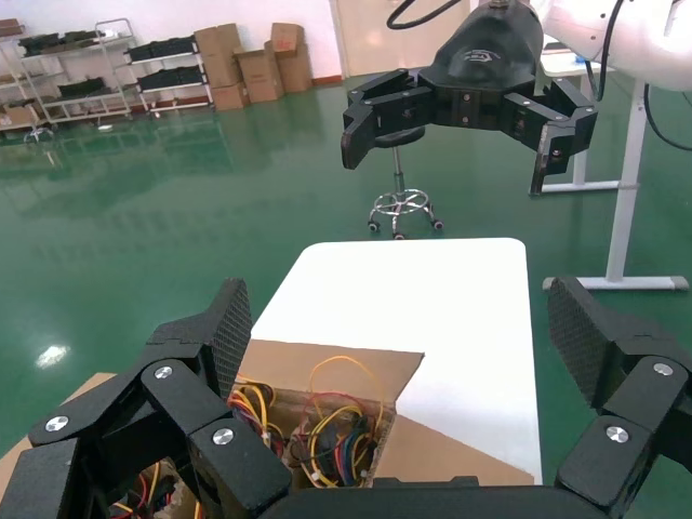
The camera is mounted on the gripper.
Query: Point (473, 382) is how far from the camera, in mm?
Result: 779 mm.
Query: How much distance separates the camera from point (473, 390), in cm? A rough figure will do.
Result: 76 cm.
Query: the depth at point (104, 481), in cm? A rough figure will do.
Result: 10 cm.
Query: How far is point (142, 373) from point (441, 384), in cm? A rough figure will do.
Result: 73 cm.
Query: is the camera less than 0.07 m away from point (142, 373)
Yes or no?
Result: No.
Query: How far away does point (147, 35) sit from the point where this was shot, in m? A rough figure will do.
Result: 5.29 m.
